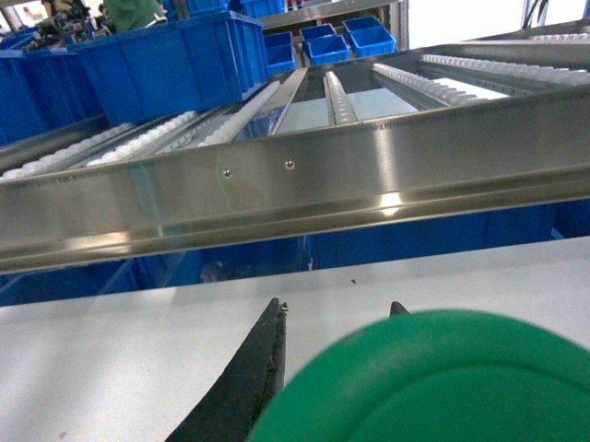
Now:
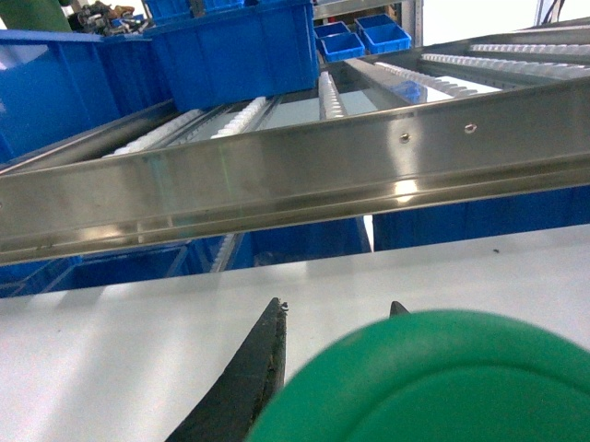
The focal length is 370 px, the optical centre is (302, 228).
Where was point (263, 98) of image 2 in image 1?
[191, 113]
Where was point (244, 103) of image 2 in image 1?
[174, 117]
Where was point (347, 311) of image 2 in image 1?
[190, 341]
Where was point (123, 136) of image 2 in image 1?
[35, 154]
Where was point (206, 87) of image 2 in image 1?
[135, 102]
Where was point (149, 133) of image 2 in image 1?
[55, 152]
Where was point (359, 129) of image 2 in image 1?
[177, 165]
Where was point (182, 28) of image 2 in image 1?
[106, 43]
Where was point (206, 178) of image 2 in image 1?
[42, 210]
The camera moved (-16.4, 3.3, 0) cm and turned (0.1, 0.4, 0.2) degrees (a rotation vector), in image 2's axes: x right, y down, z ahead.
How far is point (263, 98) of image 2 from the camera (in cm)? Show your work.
Same point in image 1: (191, 113)
Lens distortion: small
Without the rotation = (191, 113) rotated by (-0.1, -0.4, -0.2) degrees = (188, 114)
Shift in x = 188 − 263 = -75 px
Pixels from centre = 188 − 302 = -114 px
Depth = (focal length × move right − pixels from centre × move ahead) / shift = (370 × (-16.4) − (-114) × 0) / (-75) = (-6068 − 0) / (-75) = -6068 / (-75) = 80.9 cm
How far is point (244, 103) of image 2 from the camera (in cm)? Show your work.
Same point in image 1: (174, 117)
Lens distortion: small
Without the rotation = (174, 117) rotated by (-0.1, -0.4, -0.2) degrees = (171, 118)
Shift in x = 171 − 244 = -73 px
Pixels from centre = 171 − 302 = -131 px
Depth = (focal length × move right − pixels from centre × move ahead) / shift = (370 × (-16.4) − (-131) × 0) / (-73) = (-6068 − 0) / (-73) = -6068 / (-73) = 83.1 cm
